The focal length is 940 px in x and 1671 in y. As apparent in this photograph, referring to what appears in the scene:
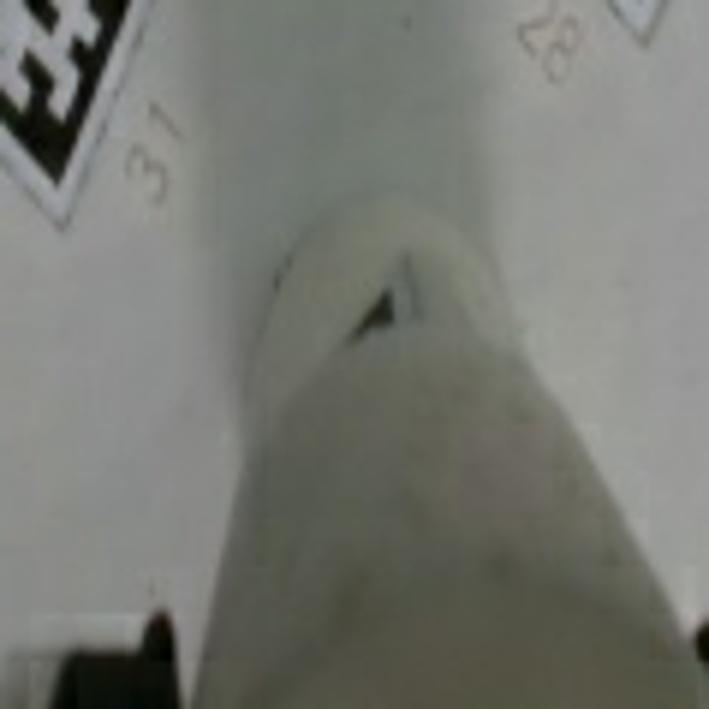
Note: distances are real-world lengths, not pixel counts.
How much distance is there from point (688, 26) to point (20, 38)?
0.322 feet

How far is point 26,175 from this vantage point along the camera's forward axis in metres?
0.137

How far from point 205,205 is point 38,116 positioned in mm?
25

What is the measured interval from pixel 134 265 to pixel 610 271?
0.238 ft

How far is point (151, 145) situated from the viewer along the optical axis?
137 millimetres

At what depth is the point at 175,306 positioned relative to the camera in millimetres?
141

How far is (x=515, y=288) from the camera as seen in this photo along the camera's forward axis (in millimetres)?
145

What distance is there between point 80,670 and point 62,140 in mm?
65

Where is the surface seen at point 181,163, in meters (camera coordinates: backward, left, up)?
(-0.138, 0.025, 0.016)

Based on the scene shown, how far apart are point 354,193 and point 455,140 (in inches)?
0.63

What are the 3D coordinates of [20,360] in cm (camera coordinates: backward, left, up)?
(-14.1, 4.9, 0.0)

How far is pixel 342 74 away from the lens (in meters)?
0.138

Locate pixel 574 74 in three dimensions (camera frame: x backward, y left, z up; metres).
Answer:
(-0.140, -0.033, 0.024)

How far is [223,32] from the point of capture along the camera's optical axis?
5.34 inches

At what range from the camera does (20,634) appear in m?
0.147

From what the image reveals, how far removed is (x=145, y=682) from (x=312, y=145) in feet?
0.217

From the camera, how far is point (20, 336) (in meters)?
0.140

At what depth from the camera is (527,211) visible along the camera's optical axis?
5.62 inches
